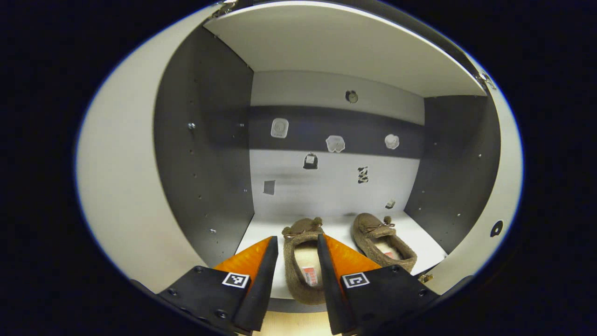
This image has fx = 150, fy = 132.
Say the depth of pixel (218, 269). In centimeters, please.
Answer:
Roughly 7.0cm.
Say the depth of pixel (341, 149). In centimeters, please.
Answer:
Roughly 36.6cm.
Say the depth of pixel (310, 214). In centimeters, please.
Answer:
Roughly 43.7cm.
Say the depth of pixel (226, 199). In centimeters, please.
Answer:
Roughly 24.8cm.
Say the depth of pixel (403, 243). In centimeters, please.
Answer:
Roughly 21.5cm.
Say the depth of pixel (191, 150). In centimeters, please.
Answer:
Roughly 14.6cm.
